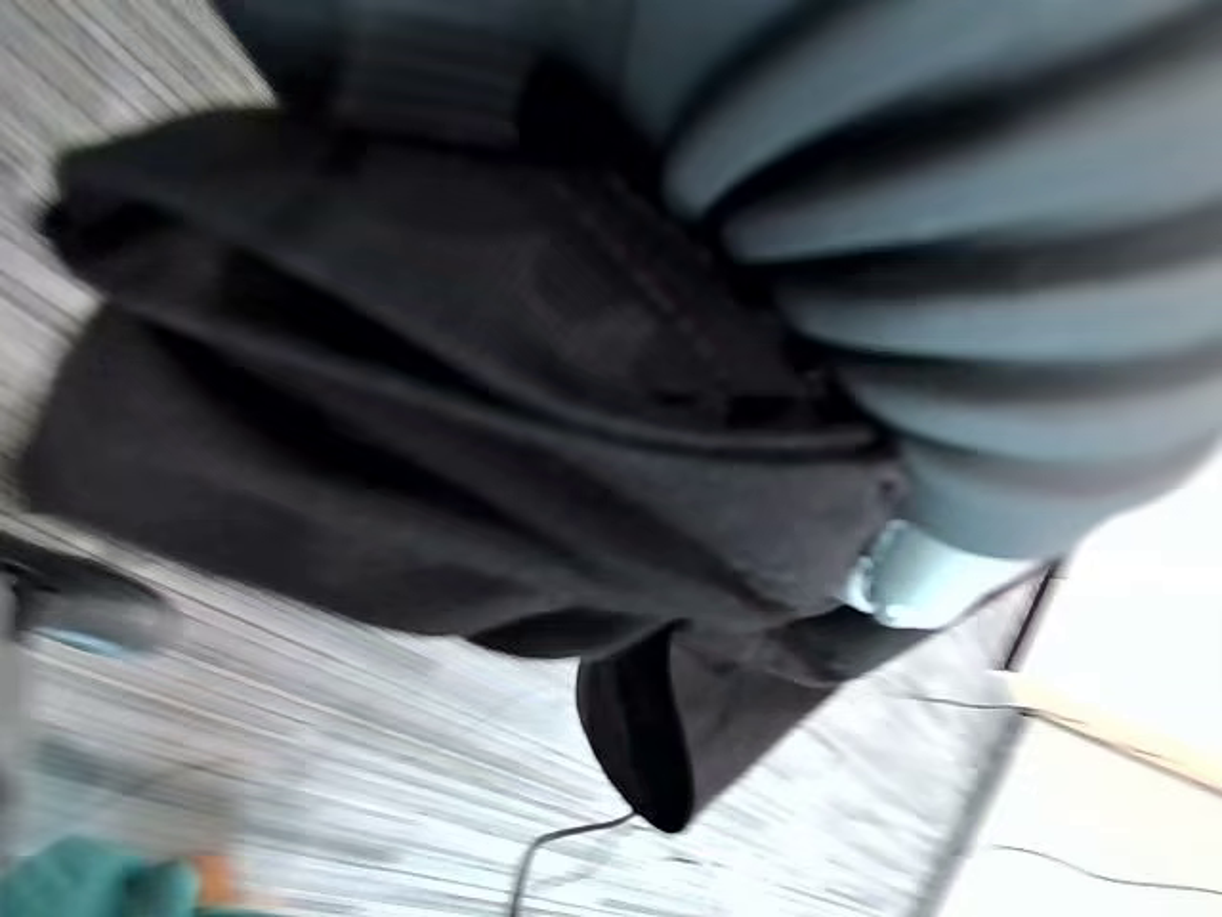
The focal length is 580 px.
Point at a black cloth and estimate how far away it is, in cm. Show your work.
Pixel: (405, 373)
Edges: (60, 170), (846, 572)
Size in the image = sqrt((846 - 60)^2 + (572 - 170)^2) = 883 px
Real size: about 10.6 cm
Distance from the camera = focal length * real size / size in the image = 580 * 10.6 / 883 = 7.0 cm
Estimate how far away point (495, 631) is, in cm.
9.4
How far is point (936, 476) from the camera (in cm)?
7.7
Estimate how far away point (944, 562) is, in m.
0.09
